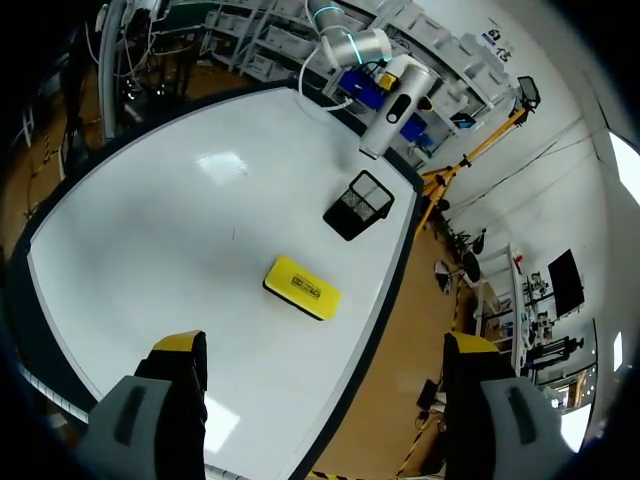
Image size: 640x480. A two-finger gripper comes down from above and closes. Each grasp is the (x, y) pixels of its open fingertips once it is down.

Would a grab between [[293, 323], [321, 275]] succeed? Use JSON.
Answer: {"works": true}

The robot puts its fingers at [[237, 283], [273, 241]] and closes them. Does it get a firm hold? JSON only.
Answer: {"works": false, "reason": "misses"}

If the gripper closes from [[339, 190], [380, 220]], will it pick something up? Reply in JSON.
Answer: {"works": true}

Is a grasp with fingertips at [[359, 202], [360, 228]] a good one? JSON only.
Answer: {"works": true}

